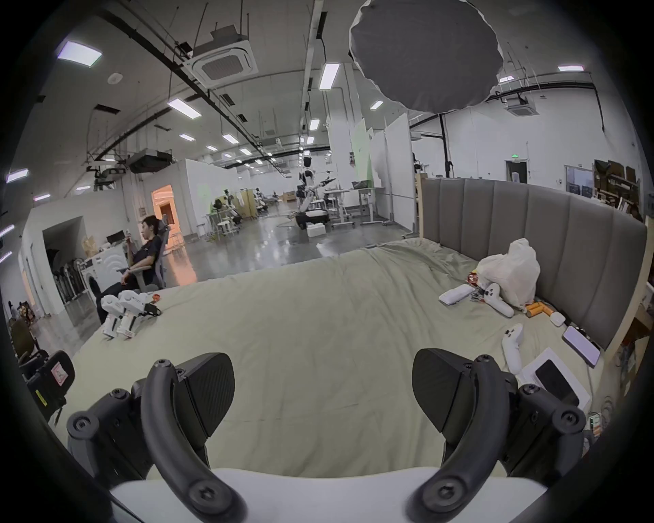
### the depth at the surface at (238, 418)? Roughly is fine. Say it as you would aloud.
Twenty-seven centimetres.

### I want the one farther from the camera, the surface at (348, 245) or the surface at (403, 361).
The surface at (348, 245).

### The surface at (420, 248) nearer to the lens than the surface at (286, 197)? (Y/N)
Y.

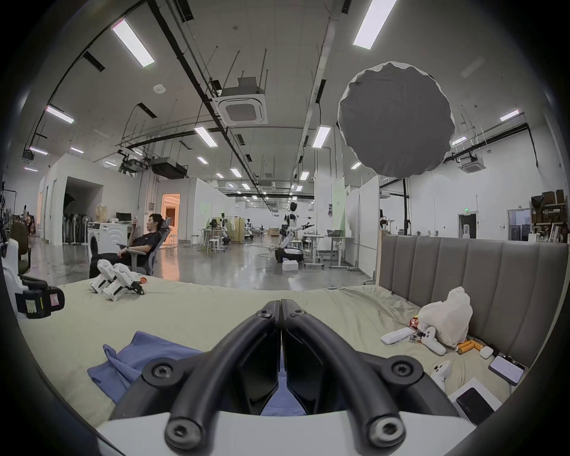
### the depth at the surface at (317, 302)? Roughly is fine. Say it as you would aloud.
Eighty-two centimetres.

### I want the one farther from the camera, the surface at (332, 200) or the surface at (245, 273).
The surface at (332, 200).

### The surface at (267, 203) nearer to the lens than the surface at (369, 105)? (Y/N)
N.

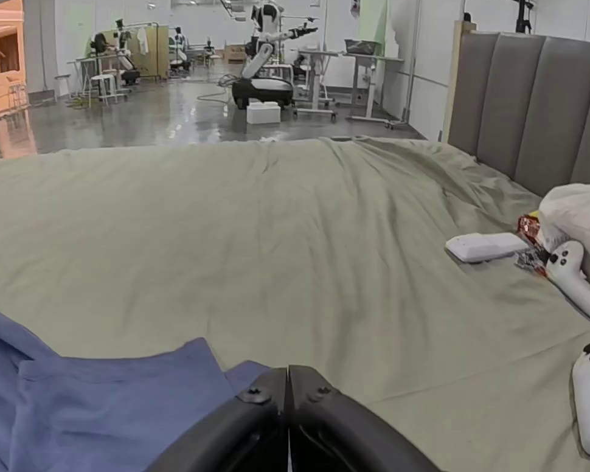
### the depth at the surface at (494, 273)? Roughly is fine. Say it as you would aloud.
Forty-one centimetres.

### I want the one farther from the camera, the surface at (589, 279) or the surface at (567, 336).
The surface at (589, 279).

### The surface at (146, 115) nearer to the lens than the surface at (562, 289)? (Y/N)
N.

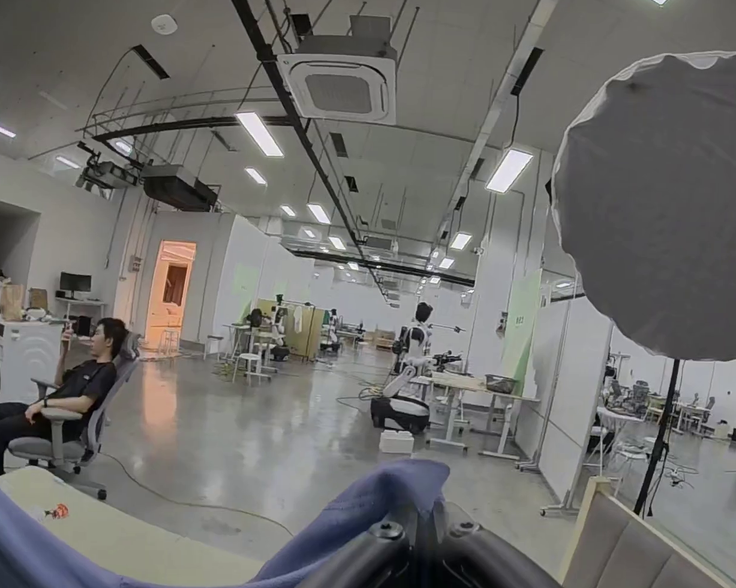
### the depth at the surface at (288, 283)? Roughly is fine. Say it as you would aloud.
Seven hundred forty-one centimetres.

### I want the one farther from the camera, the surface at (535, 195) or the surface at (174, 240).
The surface at (174, 240).

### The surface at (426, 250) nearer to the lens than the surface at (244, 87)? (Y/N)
N.

